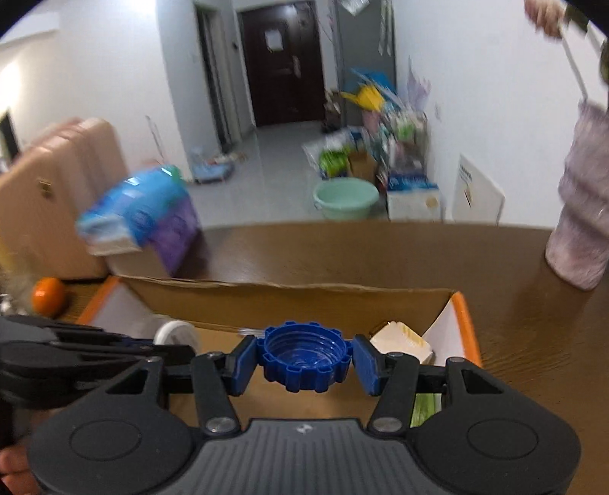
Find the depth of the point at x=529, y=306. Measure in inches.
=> The depth of the point at x=529, y=306 is 9.8 in.
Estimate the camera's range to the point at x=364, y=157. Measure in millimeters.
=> The point at x=364, y=157 has a depth from the camera of 2036 mm.
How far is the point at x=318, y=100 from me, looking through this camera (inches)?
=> Along the camera's viewing axis, the point at x=318, y=100 is 145.7 in out.
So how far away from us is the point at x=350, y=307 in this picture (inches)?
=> The point at x=350, y=307 is at a depth of 8.9 in.
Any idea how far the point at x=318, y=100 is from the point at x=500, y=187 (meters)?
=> Straight-line distance, the point at x=318, y=100 to the point at x=500, y=187: 3.777 m.
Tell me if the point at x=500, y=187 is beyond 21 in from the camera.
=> yes
